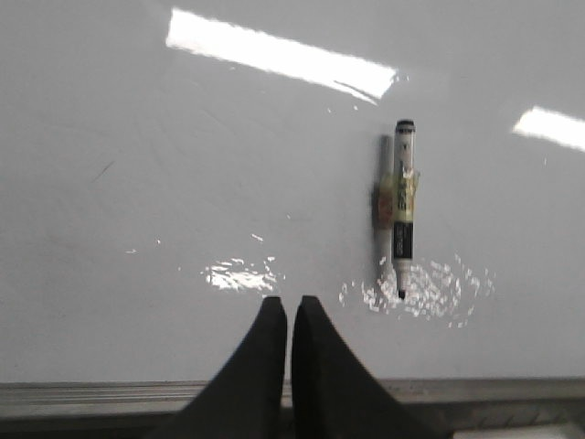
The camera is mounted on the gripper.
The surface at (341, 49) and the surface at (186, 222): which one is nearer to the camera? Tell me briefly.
It's the surface at (186, 222).
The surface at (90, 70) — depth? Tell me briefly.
It's 28.1 cm away.
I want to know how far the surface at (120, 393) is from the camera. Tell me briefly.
Approximately 27.5 cm.
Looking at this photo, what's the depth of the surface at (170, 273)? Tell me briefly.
Estimated at 29.0 cm.
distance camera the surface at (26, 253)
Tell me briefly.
I'd say 26.2 cm.
